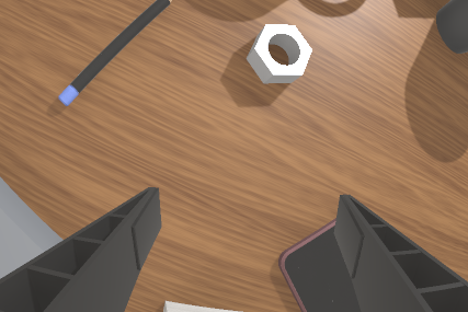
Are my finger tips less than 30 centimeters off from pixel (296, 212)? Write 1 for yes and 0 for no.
1
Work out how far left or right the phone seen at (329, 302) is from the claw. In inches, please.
2.3 inches to the right
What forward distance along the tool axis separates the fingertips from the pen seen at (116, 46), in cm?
about 9.6 centimeters
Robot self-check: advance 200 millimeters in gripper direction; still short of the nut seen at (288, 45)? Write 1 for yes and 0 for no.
0
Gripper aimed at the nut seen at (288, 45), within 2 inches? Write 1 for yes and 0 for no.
0
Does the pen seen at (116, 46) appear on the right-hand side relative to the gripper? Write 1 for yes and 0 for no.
0
